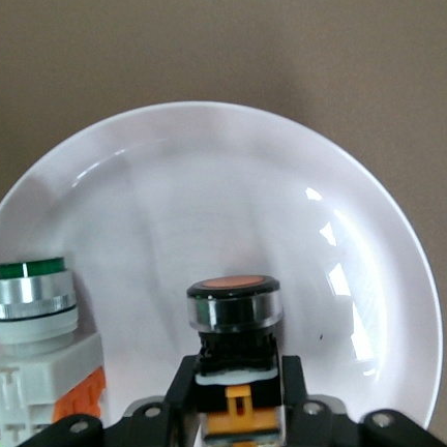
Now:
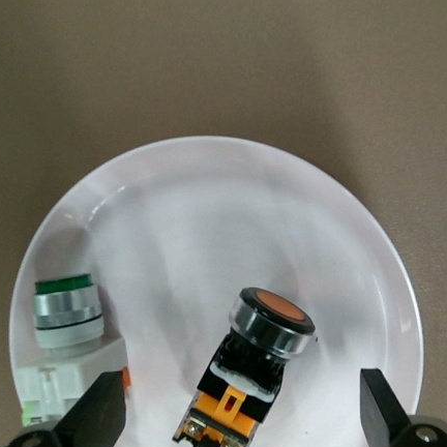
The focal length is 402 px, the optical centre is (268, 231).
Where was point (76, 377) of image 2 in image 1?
[45, 378]
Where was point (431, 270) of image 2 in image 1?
[446, 265]
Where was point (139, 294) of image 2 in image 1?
[120, 283]
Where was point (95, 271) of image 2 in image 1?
[69, 255]
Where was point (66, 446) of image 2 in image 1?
on the gripper
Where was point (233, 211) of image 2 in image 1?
[234, 192]
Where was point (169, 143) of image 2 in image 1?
[166, 109]
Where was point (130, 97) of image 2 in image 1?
[119, 56]
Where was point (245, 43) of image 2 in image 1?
[255, 5]
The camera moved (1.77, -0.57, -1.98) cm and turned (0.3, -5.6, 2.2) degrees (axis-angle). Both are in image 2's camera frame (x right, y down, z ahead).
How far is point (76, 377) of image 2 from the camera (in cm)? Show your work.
Same point in image 1: (45, 378)
Lens distortion: small
Corrected for the turn = (45, 378) rotated by (-0.3, 5.6, -2.2) degrees = (99, 381)
Disparity in x = 99 - 76 = 23 px
Pixels from centre = 99 - 268 = -169 px
Depth = (focal length * move right - pixels from centre * move ahead) / disparity = (402 * 1.77 - (-169) * (-1.98)) / 23 = (711.54 - 334.62) / 23 = 376.92 / 23 = 16.4 cm
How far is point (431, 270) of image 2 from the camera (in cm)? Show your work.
Same point in image 1: (446, 265)
Lens distortion: small
Corrected for the turn = (446, 265) rotated by (-0.3, 5.6, -2.2) degrees = (497, 261)
Disparity in x = 497 - 431 = 66 px
Pixels from centre = 497 - 268 = 229 px
Depth = (focal length * move right - pixels from centre * move ahead) / disparity = (402 * 1.77 - 229 * (-1.98)) / 66 = (711.54 - (-453.42)) / 66 = 1164.96 / 66 = 17.7 cm
